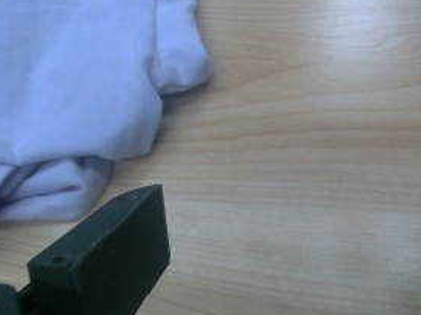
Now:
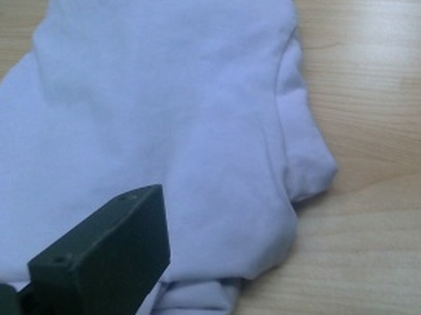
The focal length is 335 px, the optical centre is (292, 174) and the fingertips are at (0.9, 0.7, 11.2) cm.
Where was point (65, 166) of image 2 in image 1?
out of view
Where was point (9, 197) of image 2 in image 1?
out of view
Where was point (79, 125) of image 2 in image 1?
out of view
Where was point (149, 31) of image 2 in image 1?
out of view
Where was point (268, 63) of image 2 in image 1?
out of view
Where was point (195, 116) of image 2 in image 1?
[69, 19]
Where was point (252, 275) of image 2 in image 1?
[109, 155]
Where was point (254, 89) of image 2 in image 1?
out of view
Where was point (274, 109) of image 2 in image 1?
[151, 11]
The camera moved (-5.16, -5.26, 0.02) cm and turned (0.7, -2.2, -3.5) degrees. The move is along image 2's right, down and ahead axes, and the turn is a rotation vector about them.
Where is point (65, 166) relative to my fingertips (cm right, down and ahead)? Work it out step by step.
Same point in image 1: out of view, so can't triangulate
Depth: about 15.7 cm
Right of the camera: about -10.8 cm
Down from the camera: about -0.4 cm
From the fingertips = (right, down, depth) - fingertips = (-10.8, -0.4, 15.7) - (0.9, 0.7, 11.2) = (-11.7, -1.1, 4.5) cm
If I closed now, would that point be between the fingertips? no
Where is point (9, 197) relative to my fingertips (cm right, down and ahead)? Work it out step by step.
Same point in image 1: out of view, so can't triangulate
Depth: about 15.4 cm
Right of the camera = (x - centre x) * depth / focal length = (9 - 292) * 15.4 / 335 = -13.0 cm
Down from the camera = (y - centre y) * depth / focal length = (197 - 174) * 15.4 / 335 = 1.1 cm
From the fingertips = (right, down, depth) - fingertips = (-13.0, 1.1, 15.4) - (0.9, 0.7, 11.2) = (-13.9, 0.4, 4.2) cm
If I closed now, would that point be between the fingertips? no
